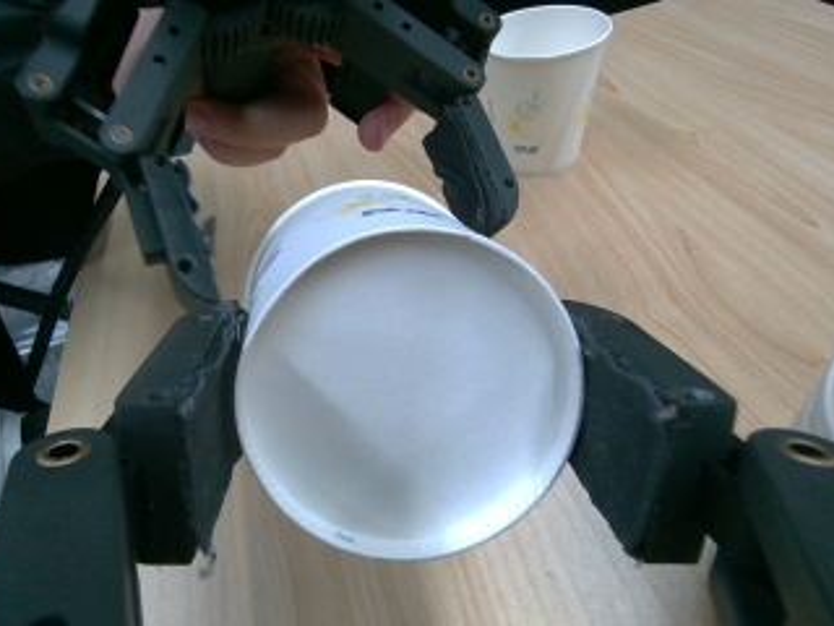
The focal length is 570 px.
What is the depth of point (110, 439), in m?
0.07
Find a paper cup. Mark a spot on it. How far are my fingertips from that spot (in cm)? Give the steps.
Where the fingertips would meet: at (394, 356), depth: about 11.2 cm
Paper cup: at (410, 366), depth: about 7.9 cm
Ahead = object depth - fingertip depth = 7.9 - 11.2 = -3.3 cm
Right of the fingertips: about 0.0 cm
Down from the fingertips: about -0.1 cm
Distance = sqrt(ahead^2 + right^2 + down^2) = sqrt((-3.3)^2 + 0.0^2 + (-0.1)^2) = 3.3 cm
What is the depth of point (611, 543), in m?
0.20
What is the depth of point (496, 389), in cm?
8.0
